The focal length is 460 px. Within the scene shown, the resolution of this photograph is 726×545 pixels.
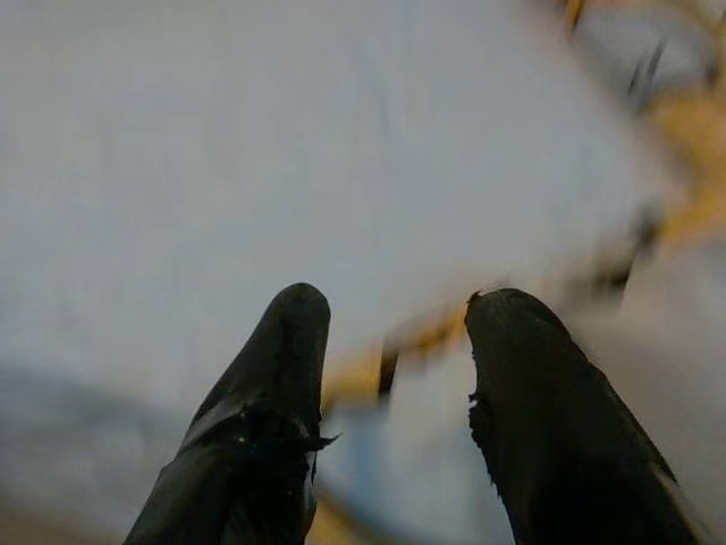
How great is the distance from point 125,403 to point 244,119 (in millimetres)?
190

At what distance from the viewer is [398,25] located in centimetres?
38.2

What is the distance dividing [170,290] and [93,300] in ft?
0.124

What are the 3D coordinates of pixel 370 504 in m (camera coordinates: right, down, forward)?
(0.003, 0.085, 0.165)

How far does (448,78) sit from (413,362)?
24.2 cm

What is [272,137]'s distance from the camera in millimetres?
298

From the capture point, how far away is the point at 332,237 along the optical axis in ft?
0.832

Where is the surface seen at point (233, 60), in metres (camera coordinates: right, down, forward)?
(-0.096, -0.154, 0.344)

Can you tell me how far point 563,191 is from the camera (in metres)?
0.280

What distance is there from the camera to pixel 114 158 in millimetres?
282

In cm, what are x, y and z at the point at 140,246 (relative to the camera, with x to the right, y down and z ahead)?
(-11.9, -1.0, 24.7)

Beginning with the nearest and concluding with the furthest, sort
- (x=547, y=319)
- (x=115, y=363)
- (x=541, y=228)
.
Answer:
(x=547, y=319) < (x=115, y=363) < (x=541, y=228)

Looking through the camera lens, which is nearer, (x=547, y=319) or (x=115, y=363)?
(x=547, y=319)

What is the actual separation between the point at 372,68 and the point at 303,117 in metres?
0.076

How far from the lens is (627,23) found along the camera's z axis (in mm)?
318

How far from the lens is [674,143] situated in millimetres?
292

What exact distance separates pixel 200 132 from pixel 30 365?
164 mm

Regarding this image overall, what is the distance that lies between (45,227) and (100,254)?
3.9cm

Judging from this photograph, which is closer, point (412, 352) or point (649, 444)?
point (649, 444)

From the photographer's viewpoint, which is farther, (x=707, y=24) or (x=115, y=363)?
(x=707, y=24)

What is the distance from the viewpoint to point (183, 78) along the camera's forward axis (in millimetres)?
329

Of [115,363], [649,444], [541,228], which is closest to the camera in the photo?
[649,444]

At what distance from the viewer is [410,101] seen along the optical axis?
325 millimetres
